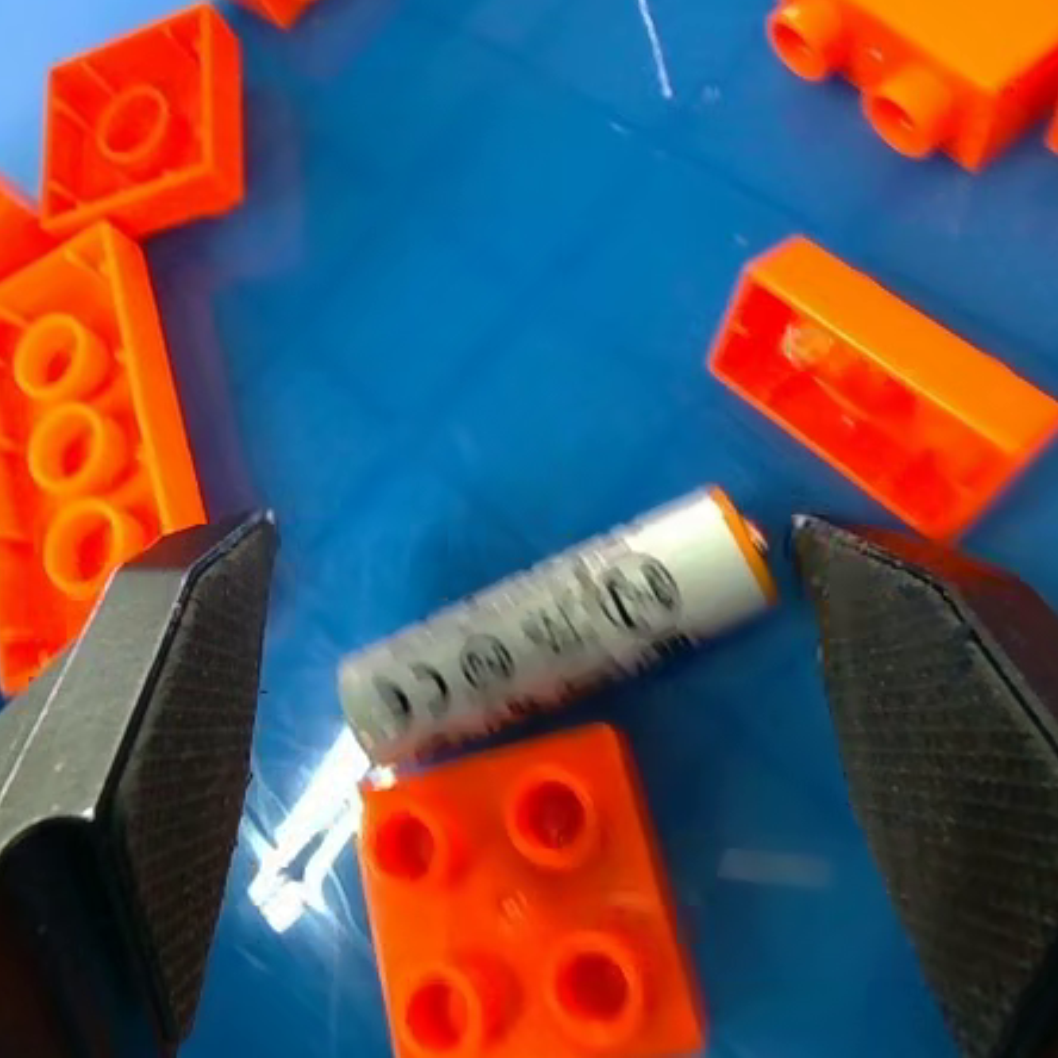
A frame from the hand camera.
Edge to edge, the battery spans 0.014 meters.
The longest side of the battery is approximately 0.049 meters.
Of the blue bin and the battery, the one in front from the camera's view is the battery.
